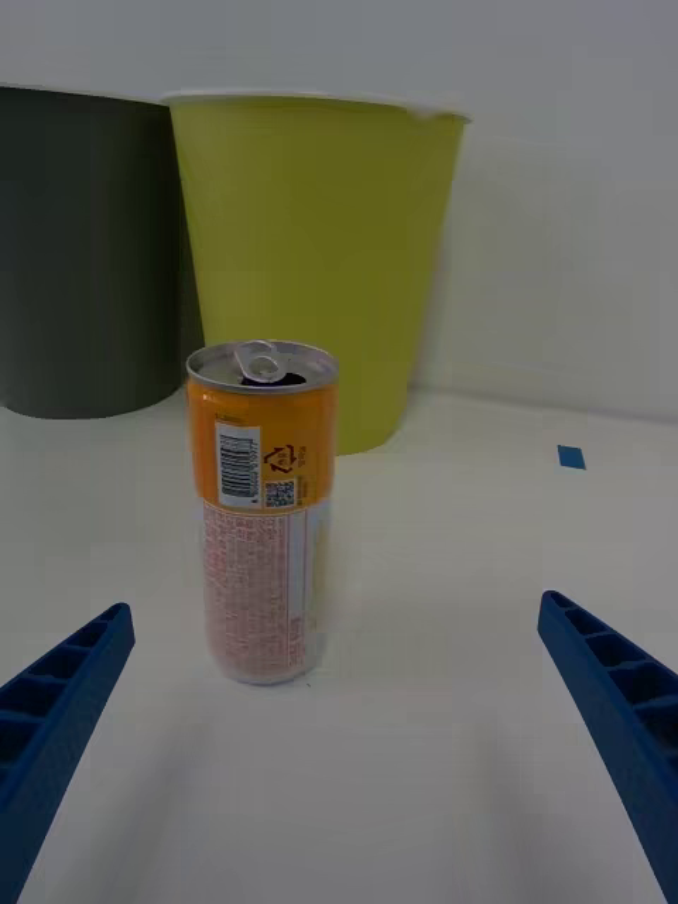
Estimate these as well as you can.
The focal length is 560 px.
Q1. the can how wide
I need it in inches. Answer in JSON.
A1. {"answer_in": 1.8}

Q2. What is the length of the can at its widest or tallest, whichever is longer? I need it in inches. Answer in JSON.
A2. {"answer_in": 5.4}

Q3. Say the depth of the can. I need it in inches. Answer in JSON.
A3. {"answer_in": 6.8}

